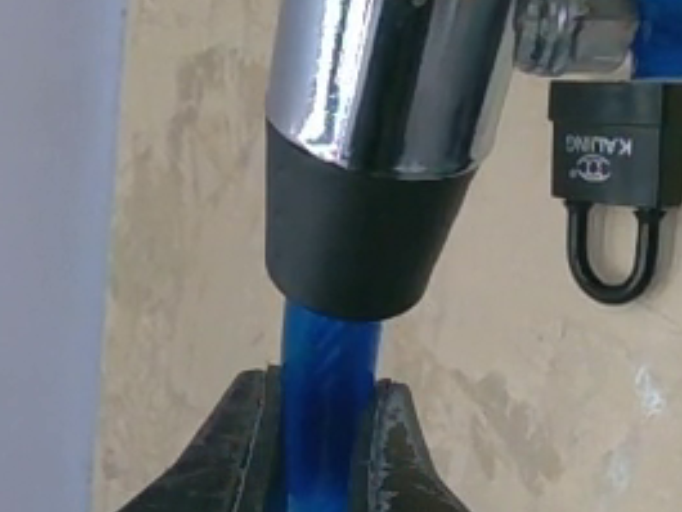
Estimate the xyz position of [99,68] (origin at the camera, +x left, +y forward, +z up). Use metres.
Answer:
(0.174, 0.800, 0.136)

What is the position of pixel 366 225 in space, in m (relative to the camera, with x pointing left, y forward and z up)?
(-0.003, 0.113, 0.003)

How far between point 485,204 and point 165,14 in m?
0.315

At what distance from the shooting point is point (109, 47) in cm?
80.1

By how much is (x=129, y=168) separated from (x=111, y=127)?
6.5 cm

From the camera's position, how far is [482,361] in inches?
20.01

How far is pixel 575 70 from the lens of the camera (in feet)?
0.362

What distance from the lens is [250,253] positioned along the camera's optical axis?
653mm

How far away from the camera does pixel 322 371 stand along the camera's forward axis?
0.416ft

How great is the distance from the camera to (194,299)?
2.303ft

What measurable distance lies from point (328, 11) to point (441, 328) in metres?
0.434

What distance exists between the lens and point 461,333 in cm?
51.8

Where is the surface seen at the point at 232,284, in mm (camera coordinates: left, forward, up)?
(64, 670, -16)

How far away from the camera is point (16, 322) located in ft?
2.617

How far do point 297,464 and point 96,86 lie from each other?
70.9 cm

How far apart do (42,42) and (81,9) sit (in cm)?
3.7

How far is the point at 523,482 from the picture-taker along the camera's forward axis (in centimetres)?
49.1
